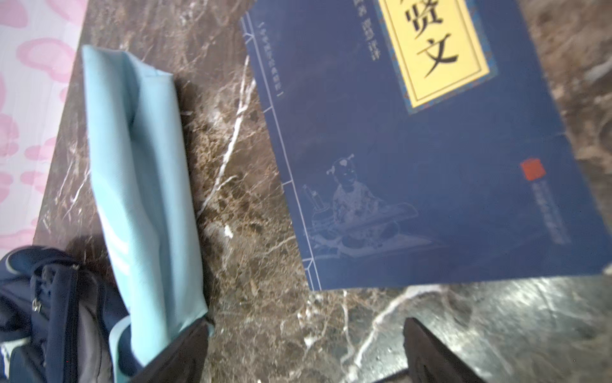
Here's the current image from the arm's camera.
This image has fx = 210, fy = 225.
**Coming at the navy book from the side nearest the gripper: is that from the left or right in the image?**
Left.

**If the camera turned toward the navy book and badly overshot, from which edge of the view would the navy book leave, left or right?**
Left.

